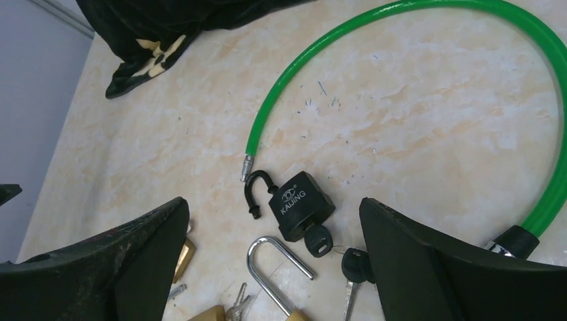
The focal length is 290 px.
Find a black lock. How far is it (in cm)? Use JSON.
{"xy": [301, 205], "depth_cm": 27.5}
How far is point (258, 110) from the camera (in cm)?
38.2
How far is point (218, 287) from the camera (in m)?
0.330
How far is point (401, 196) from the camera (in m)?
0.256
